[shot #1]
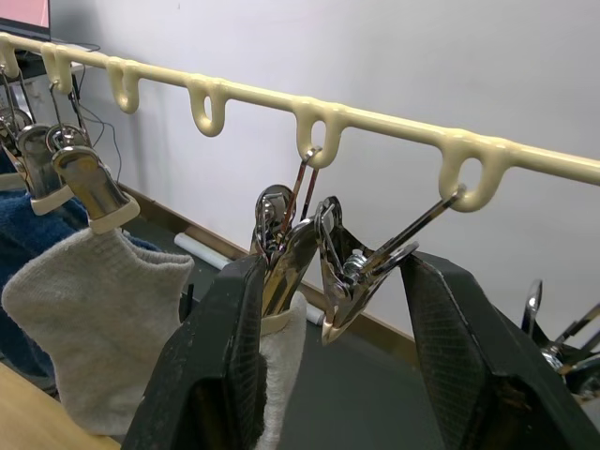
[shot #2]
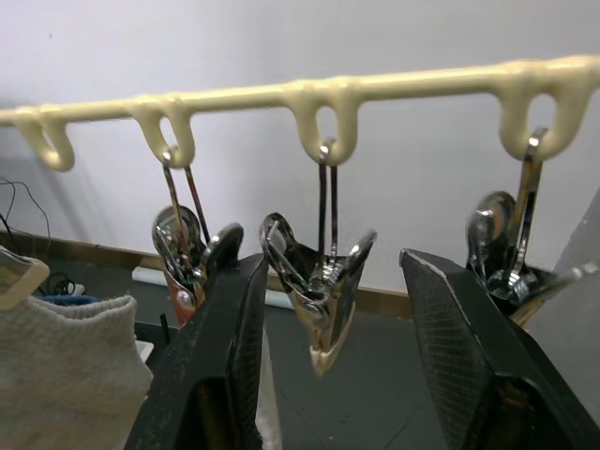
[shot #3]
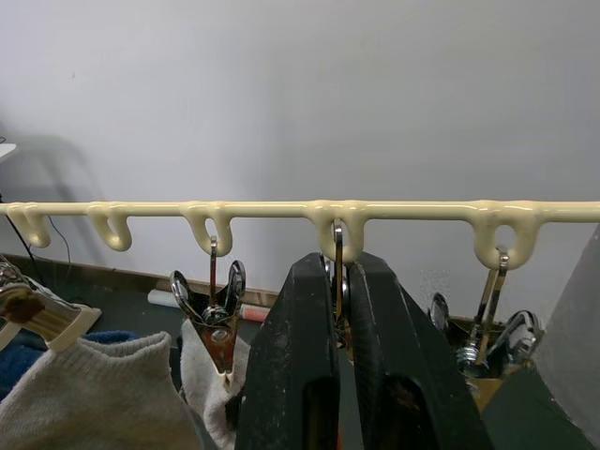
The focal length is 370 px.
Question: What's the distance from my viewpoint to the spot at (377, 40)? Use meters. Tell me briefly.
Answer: It's 0.731 meters away.

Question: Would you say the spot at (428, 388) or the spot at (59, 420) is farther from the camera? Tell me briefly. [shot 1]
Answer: Looks like the spot at (59, 420).

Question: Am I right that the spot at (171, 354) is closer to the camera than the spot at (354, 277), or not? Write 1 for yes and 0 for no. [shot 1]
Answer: 1

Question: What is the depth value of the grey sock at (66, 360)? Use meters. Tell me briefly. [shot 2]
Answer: I'd say 0.174 meters.

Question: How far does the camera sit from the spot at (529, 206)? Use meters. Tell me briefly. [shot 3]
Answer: The depth is 0.097 meters.

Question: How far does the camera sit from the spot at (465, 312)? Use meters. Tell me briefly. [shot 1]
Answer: It's 0.070 meters away.

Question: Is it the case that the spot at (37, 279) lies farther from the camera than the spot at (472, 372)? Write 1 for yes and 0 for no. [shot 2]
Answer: 1

